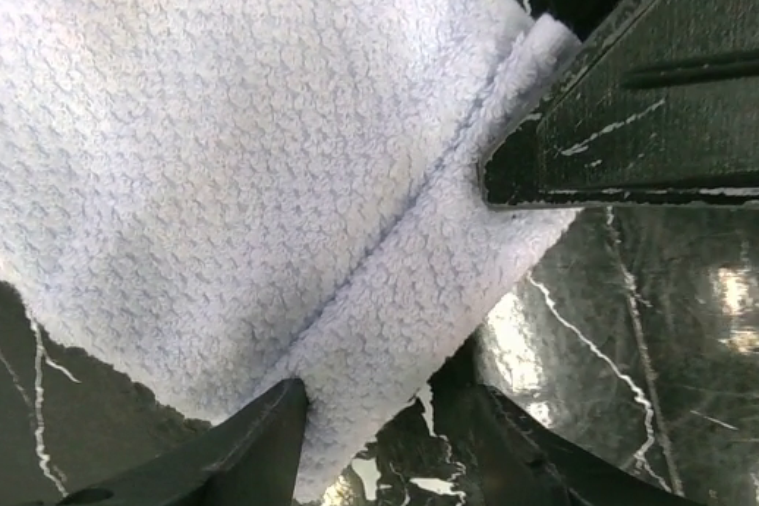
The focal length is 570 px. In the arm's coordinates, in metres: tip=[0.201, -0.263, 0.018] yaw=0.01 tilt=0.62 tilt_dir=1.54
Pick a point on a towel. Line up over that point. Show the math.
Towel: pixel (211, 169)
Where the gripper would land: (384, 402)
Gap right in the picture ~ -0.043 m
Gap up in the picture ~ 0.058 m
Picture right, in the arm's axes = (cos(yaw), sin(yaw)) = (cos(0.01), sin(0.01)) = (1.000, 0.010)
Picture up, in the arm's axes = (-sin(yaw), cos(yaw)) = (-0.010, 1.000)
Move = gap right * picture right + gap up * picture up = -0.043 * (1.000, 0.010) + 0.058 * (-0.010, 1.000) = (-0.044, 0.058) m
Target = tip + move = (0.201, -0.263) + (-0.044, 0.058) = (0.157, -0.205) m
Length of the move = sqrt((-0.044)**2 + 0.058**2) = 0.073 m
Lined up before moving (within 0.02 m)? 0.073 >= 0.02, so no
